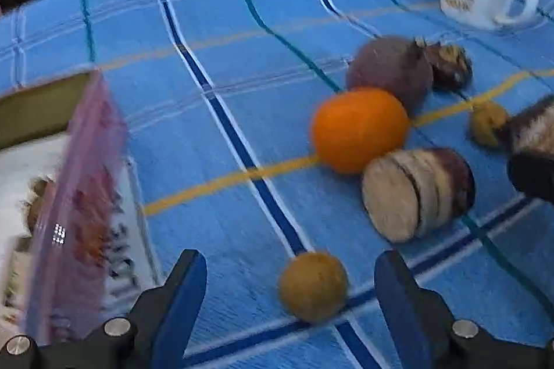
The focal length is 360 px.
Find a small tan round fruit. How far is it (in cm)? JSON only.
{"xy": [314, 286], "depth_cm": 11.9}
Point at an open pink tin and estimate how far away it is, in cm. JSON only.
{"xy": [87, 183], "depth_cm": 14.4}
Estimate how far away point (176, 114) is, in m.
0.216
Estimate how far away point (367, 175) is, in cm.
14.9
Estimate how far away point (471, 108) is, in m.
0.214
